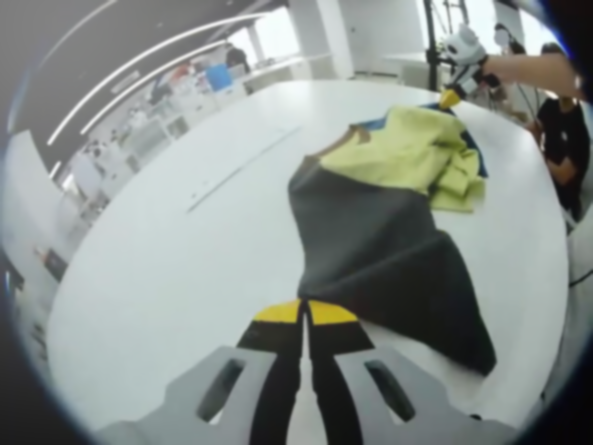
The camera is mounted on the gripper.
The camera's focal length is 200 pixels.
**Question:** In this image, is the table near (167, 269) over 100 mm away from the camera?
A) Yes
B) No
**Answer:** A) Yes

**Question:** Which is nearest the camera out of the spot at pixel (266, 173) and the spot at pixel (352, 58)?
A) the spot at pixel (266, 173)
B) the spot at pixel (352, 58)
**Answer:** A) the spot at pixel (266, 173)

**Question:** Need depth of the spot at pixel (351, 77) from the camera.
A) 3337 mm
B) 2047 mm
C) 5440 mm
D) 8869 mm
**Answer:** A) 3337 mm

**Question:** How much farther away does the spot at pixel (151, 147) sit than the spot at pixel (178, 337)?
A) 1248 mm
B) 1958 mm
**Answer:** A) 1248 mm

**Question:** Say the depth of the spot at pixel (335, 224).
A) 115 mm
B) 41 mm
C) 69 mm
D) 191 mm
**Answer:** D) 191 mm

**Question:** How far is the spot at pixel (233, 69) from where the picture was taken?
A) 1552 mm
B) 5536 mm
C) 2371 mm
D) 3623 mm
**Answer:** C) 2371 mm

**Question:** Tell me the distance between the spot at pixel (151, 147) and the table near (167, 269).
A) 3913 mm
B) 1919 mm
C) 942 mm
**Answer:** B) 1919 mm

